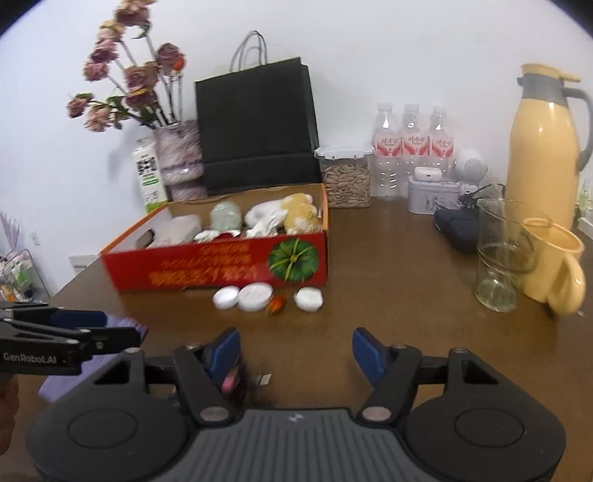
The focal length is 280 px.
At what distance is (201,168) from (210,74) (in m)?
0.253

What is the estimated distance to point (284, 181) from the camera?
0.547 metres

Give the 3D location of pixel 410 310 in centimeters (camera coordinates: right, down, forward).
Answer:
(11.8, 4.4, 27.0)

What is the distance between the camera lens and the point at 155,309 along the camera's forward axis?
0.317 meters

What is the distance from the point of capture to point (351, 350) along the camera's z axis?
0.770ft

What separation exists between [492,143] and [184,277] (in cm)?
70.1

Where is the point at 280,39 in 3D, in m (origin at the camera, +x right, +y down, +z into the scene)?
(-0.040, -0.525, 0.471)

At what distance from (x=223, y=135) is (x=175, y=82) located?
0.622 feet

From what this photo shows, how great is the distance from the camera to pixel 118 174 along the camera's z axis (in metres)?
0.740

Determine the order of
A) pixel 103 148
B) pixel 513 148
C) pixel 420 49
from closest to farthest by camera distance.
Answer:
1. pixel 513 148
2. pixel 420 49
3. pixel 103 148

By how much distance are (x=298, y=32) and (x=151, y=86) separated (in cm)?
34.3

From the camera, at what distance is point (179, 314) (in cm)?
30.5

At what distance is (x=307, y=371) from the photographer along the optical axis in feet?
0.724

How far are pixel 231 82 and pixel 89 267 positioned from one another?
0.491m

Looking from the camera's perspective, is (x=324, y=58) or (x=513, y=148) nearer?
(x=513, y=148)

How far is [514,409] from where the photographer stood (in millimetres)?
45

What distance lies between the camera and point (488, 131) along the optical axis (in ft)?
1.559

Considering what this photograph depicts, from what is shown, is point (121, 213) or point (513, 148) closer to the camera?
point (513, 148)

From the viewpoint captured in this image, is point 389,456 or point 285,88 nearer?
point 389,456

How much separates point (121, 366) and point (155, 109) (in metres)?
0.647

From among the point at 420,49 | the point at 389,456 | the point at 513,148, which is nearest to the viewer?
the point at 389,456

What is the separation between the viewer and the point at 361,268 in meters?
0.351

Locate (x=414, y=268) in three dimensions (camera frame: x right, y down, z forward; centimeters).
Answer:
(15.2, 0.1, 33.6)
